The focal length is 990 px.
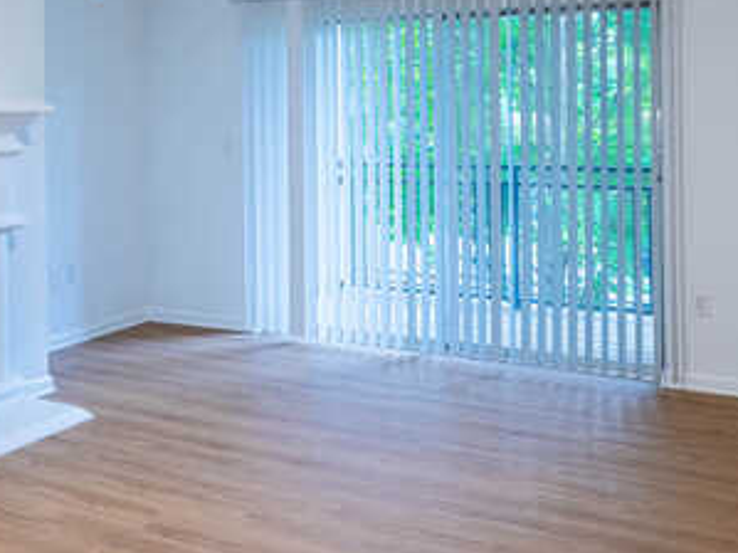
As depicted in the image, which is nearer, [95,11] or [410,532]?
[410,532]

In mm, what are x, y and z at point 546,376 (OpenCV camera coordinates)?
(895, 500, 5155)

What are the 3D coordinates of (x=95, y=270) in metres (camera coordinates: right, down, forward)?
(-1.67, -0.04, 5.91)

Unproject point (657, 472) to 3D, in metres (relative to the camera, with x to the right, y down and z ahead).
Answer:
(1.07, 0.73, 3.86)

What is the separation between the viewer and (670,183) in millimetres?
4851

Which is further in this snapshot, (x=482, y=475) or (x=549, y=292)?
(x=549, y=292)

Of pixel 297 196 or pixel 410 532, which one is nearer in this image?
pixel 410 532

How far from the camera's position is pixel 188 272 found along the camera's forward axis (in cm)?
626

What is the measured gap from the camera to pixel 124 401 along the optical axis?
4.67 metres

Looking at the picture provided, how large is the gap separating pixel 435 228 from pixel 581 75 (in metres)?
1.11

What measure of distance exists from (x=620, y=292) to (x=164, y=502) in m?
2.56

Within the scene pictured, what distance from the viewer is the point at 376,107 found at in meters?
5.49

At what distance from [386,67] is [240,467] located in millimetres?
2535

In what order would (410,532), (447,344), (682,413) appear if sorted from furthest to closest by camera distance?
(447,344) > (682,413) > (410,532)

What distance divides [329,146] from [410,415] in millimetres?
1851

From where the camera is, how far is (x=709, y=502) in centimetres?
358

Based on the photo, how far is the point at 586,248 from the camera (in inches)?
197

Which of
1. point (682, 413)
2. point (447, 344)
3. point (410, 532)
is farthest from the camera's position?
point (447, 344)

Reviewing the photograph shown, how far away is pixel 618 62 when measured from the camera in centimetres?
482

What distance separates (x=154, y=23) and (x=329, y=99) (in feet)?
4.51

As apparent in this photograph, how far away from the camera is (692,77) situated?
15.6 ft

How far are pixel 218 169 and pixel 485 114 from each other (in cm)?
181

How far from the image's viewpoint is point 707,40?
473cm
